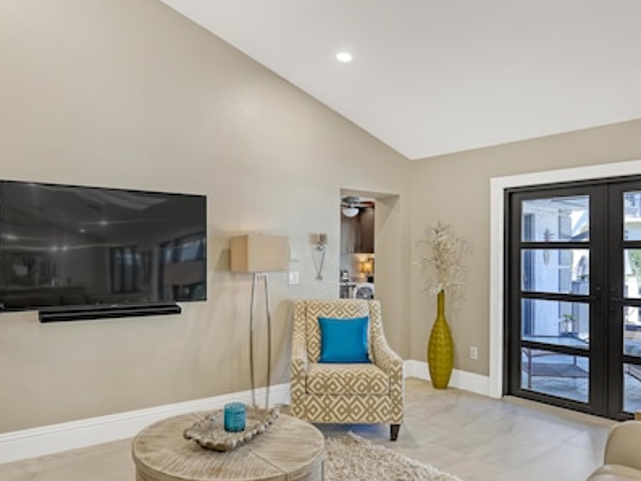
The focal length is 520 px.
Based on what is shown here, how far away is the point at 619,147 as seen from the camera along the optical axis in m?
4.32

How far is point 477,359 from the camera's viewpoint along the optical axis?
5.20 m

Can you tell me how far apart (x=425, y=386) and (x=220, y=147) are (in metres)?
3.13

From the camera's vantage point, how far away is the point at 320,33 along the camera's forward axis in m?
3.93

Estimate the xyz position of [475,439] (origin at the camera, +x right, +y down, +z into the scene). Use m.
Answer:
(1.11, 1.45, 3.88)

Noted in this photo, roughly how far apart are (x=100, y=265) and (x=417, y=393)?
3205 millimetres

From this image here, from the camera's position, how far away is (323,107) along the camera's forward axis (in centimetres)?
495

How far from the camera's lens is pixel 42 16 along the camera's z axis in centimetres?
332

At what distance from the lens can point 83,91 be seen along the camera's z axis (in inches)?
137

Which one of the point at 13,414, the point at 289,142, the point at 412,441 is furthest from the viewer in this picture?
the point at 289,142

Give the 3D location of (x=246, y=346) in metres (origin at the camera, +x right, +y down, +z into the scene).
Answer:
(-0.64, 0.90, 4.33)

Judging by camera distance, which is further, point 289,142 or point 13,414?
point 289,142

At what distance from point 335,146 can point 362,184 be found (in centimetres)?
52

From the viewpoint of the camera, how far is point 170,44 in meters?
3.92

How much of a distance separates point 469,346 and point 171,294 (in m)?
3.02

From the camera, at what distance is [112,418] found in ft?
11.7

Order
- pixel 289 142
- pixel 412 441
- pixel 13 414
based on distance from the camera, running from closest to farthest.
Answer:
1. pixel 13 414
2. pixel 412 441
3. pixel 289 142

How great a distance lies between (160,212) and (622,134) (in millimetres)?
3602

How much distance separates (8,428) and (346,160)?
11.8ft

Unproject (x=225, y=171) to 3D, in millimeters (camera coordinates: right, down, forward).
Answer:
(-792, -564, 4216)

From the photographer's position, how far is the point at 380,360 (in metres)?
4.13

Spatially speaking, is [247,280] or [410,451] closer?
[410,451]

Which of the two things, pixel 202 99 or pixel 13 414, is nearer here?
pixel 13 414
